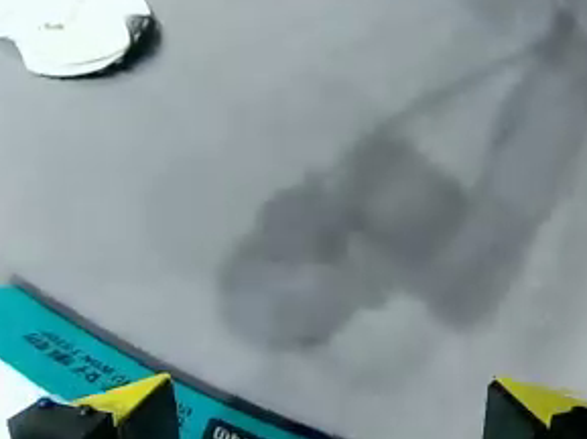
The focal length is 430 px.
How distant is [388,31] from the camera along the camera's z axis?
0.392 m

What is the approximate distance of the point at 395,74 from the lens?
38.7cm

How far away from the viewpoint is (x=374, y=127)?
381 millimetres

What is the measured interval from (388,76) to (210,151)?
7.10 inches

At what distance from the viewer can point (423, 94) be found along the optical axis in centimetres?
38.6

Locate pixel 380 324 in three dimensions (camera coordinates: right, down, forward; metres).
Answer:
(0.075, 0.092, 0.364)

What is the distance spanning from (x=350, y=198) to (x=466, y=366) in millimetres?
192

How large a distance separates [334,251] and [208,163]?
0.134m

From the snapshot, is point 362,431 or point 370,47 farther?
point 370,47

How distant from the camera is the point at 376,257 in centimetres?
37.0

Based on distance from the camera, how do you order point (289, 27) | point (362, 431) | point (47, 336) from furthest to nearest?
point (289, 27), point (362, 431), point (47, 336)

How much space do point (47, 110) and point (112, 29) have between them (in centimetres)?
11.4

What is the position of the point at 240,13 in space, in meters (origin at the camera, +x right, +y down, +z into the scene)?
(-0.057, -0.202, 0.389)

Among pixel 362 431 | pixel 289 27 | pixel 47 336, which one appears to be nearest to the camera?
pixel 47 336

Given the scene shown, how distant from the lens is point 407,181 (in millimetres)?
377

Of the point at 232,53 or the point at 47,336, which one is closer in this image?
the point at 47,336

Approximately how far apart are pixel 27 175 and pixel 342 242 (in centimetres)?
31.4

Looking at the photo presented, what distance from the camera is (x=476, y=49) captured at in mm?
394

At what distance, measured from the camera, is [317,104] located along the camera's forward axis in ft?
1.252

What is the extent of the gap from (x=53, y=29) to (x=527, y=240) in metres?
0.491

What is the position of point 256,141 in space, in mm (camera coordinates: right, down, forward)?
(-33, -69, 377)

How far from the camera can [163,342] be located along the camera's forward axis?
1.169 feet
